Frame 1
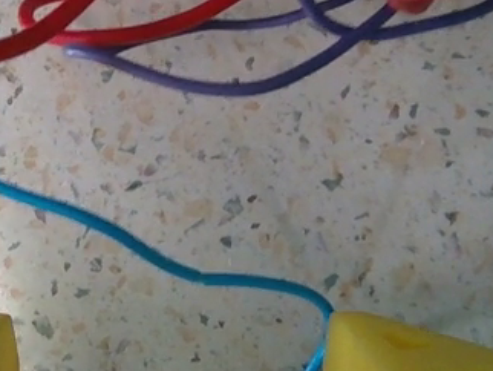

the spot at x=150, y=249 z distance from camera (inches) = 4
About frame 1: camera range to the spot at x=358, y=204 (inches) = 4
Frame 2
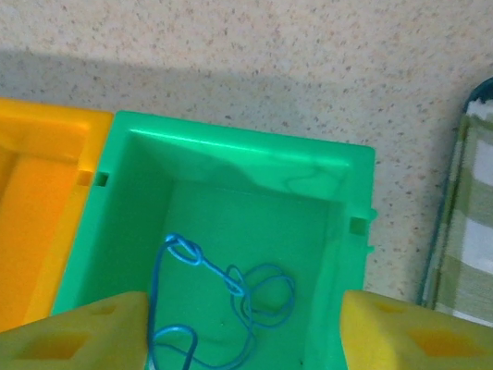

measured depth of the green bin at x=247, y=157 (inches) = 7
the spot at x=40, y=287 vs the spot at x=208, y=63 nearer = spot at x=40, y=287
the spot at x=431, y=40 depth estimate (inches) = 10
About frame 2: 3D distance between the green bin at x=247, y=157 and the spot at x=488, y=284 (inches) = 6
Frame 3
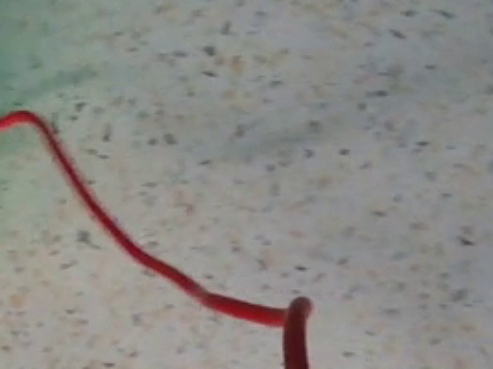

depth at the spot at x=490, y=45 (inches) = 7
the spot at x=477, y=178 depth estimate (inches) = 7
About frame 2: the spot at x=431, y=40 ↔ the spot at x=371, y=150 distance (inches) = 6
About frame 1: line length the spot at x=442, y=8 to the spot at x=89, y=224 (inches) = 3
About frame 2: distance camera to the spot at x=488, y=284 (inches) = 8
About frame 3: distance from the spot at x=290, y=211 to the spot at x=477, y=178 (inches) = 2
